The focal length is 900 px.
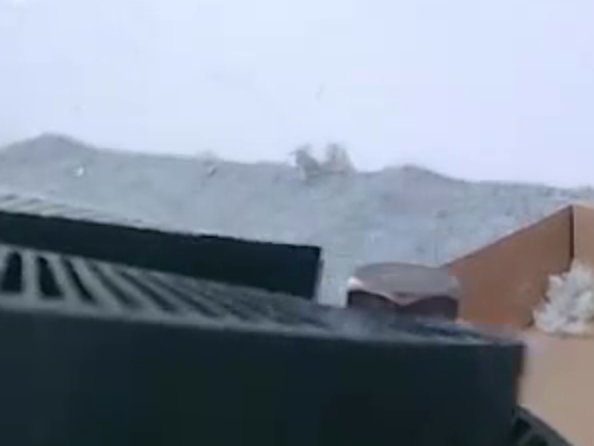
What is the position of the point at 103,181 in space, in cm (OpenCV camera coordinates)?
(-12.6, -2.8, 62.4)

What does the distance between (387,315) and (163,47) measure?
1.758 ft

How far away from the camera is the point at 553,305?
1.065ft

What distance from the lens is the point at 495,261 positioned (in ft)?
1.036

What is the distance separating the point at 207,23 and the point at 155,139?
10.9 centimetres

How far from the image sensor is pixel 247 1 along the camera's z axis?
1.835 feet

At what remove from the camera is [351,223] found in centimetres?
47.2

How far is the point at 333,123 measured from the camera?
0.555 meters

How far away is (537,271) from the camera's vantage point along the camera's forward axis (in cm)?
32.5

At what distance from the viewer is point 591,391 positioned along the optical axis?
0.935 feet

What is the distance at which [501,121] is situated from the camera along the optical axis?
47.9 cm

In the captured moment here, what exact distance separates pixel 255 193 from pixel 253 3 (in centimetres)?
11.6

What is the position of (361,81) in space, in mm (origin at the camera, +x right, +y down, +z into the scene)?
(37, -84, 529)

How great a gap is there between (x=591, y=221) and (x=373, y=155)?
23.8 cm

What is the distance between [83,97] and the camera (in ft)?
2.274

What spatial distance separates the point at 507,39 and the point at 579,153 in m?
0.071

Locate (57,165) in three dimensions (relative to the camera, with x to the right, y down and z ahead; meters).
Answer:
(-0.170, -0.042, 0.682)
